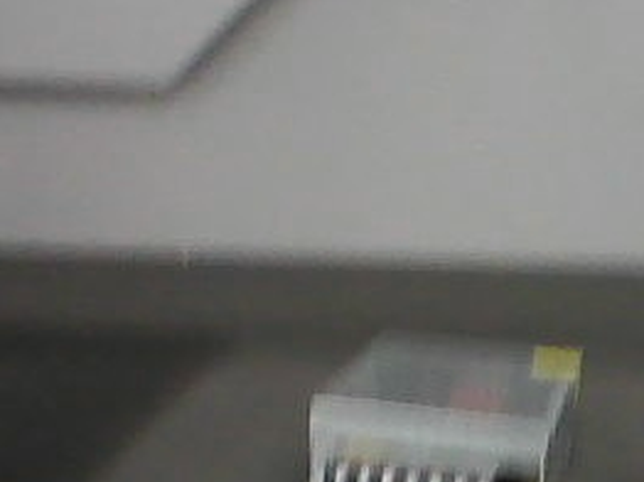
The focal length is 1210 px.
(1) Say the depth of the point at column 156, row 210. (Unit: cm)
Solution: 103.6 centimeters
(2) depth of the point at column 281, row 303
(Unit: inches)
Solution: 34.6 inches
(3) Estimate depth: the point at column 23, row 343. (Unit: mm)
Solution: 773 millimeters
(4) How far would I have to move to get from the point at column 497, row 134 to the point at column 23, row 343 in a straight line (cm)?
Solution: 39.8 centimeters
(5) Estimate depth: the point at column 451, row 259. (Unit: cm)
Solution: 96.5 centimeters
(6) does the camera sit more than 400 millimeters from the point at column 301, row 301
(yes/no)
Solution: yes
